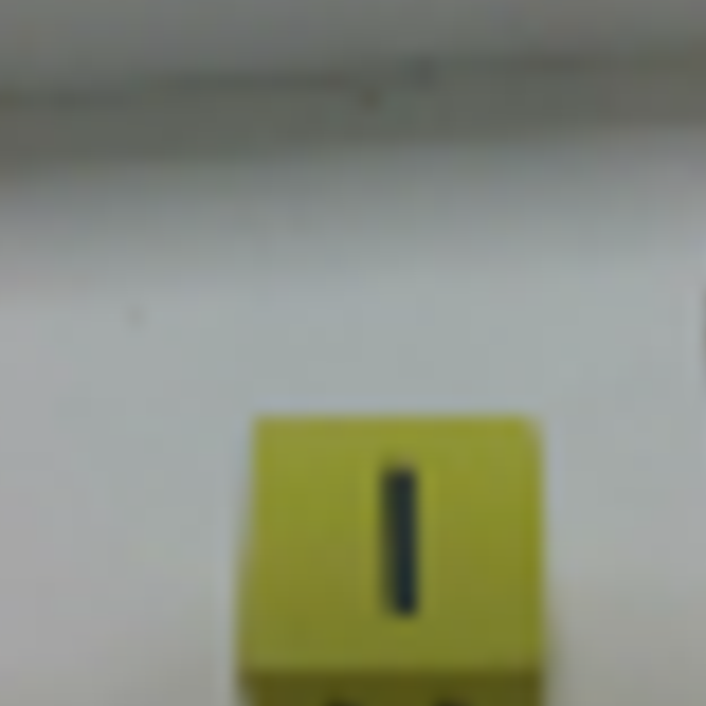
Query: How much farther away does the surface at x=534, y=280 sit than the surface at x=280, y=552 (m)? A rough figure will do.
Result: 0.07 m
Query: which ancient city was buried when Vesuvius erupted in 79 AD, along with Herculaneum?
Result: Pompeii was buried in that eruption.
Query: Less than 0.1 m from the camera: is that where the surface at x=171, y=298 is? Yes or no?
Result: no
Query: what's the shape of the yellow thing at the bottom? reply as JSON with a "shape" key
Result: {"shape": "cube"}
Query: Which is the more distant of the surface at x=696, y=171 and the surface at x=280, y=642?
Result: the surface at x=696, y=171
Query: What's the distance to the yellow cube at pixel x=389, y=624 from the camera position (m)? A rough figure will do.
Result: 0.20 m
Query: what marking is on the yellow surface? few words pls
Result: a straight dark line
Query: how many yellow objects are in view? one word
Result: One
